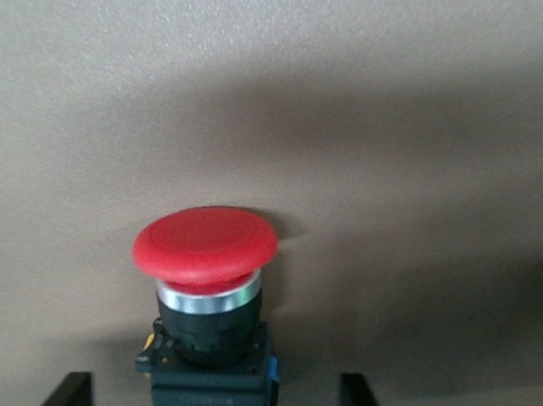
How wide should I open the fingers to get around the red button at 200,249 (m)? I'd estimate 0.039 metres.
